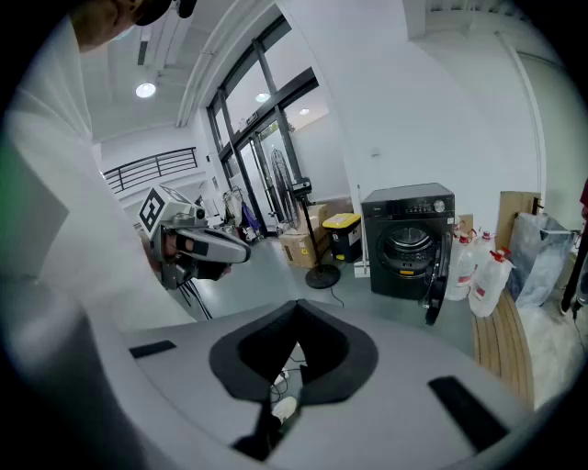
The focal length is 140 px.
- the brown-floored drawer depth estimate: Can't see any brown-floored drawer.
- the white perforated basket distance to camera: No white perforated basket visible.
